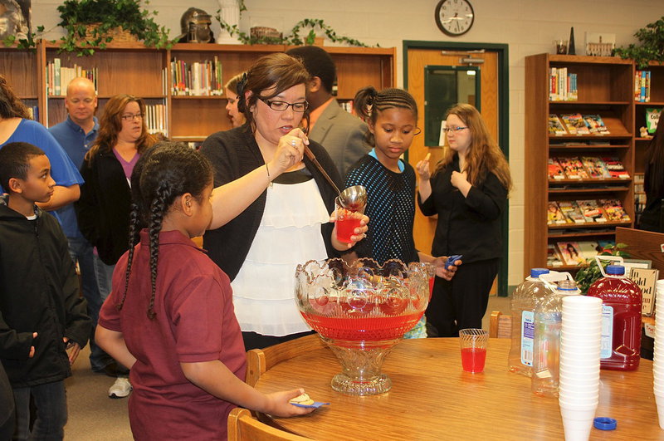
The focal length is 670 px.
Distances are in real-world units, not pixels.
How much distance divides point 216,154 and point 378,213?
2.48 ft

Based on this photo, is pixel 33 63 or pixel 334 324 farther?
pixel 33 63

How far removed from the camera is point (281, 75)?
1.88 meters

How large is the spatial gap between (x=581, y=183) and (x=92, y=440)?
513 cm

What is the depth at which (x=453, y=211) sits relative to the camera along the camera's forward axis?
357cm

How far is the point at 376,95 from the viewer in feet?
8.77

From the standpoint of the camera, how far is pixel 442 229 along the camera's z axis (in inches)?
141

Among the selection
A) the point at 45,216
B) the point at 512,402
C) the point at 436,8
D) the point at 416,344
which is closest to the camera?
the point at 512,402

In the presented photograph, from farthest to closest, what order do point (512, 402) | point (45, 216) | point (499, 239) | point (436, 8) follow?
point (436, 8)
point (499, 239)
point (45, 216)
point (512, 402)

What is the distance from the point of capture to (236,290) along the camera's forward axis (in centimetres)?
189

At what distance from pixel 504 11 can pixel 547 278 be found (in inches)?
213

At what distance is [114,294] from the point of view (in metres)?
1.53

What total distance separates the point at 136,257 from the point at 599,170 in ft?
19.7

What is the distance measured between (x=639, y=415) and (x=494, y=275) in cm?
215

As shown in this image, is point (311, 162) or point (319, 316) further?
point (311, 162)

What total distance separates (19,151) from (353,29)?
4.05m

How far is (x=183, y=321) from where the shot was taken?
132 centimetres

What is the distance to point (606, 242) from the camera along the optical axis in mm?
6738

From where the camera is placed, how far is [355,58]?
606 cm

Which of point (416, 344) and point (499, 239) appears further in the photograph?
point (499, 239)

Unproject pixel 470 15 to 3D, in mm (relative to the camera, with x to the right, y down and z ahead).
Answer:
(1305, -1936, 6363)

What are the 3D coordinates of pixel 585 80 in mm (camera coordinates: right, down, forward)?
(2538, -1396, 6742)

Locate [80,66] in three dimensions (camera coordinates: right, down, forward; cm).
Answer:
(-201, -124, 539)
